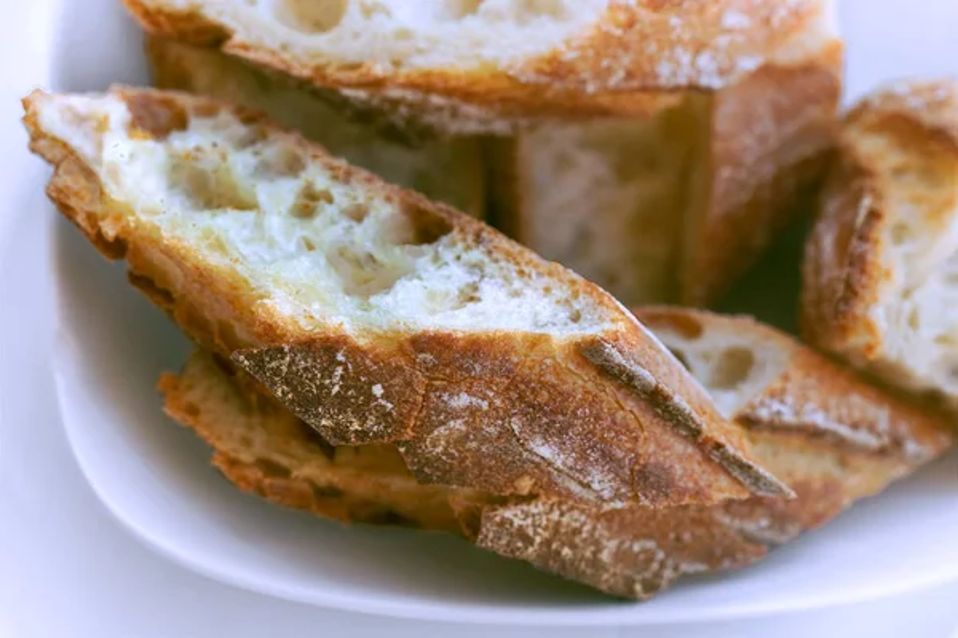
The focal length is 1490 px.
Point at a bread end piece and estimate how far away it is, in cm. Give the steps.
Pixel: (383, 326)
Opposite edges: (26, 102), (748, 492)
Size in the image = sqrt((748 - 26)**2 + (492 - 102)**2) = 821 px
True size ~ 11.2 cm
Distance = focal length * true size / size in the image = 1490 * 11.2 / 821 = 20.3 cm
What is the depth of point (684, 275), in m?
0.267
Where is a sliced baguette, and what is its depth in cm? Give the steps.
Pixel: (577, 538)
Opposite edges: (225, 474), (947, 442)
Size in the image = sqrt((947 - 225)**2 + (474 - 442)**2) = 723 px
True size ~ 10.9 cm
Distance = focal length * true size / size in the image = 1490 * 10.9 / 723 = 22.5 cm
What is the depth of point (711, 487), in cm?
21.3
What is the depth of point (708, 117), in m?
0.250
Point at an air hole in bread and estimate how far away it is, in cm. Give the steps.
Pixel: (209, 182)
Opposite edges: (173, 161), (257, 206)
Size in the image = sqrt((257 - 173)**2 + (206 - 161)**2) = 95 px
True size ~ 1.3 cm
Distance = focal length * true size / size in the image = 1490 * 1.3 / 95 = 20.4 cm
